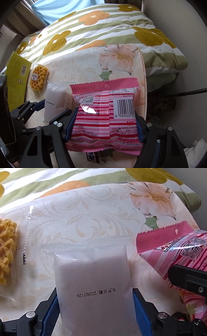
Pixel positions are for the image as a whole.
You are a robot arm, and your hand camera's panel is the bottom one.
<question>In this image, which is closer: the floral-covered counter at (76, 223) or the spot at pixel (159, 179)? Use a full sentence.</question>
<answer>Of the floral-covered counter at (76, 223) and the spot at pixel (159, 179), the camera is closer to the floral-covered counter at (76, 223).</answer>
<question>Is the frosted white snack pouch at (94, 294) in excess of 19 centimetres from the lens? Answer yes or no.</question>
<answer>no</answer>
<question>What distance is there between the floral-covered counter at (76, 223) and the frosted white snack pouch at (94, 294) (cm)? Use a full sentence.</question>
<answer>Measured in 3D, the distance from the floral-covered counter at (76, 223) to the frosted white snack pouch at (94, 294) is 9.1 centimetres.</answer>
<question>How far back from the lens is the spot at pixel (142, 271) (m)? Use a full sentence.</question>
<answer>From the viewpoint of this photo, the spot at pixel (142, 271) is 0.143 metres away.</answer>
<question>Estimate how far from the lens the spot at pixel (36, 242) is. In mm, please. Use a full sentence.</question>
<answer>The spot at pixel (36, 242) sits 132 millimetres from the camera.</answer>
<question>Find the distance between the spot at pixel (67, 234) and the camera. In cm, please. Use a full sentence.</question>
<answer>The range from the camera to the spot at pixel (67, 234) is 14.2 centimetres.</answer>
